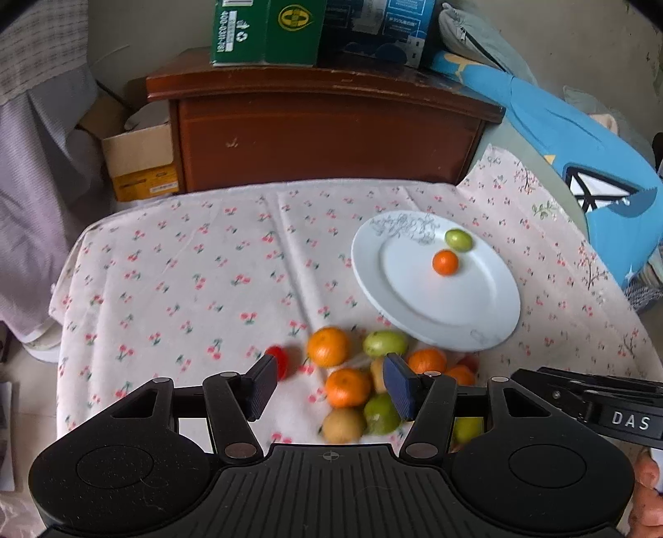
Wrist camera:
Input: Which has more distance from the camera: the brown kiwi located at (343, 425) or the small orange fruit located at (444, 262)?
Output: the small orange fruit
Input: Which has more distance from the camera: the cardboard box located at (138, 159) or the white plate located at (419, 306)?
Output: the cardboard box
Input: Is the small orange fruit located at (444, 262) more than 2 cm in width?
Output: yep
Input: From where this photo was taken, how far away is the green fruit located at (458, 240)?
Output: 35.2 cm
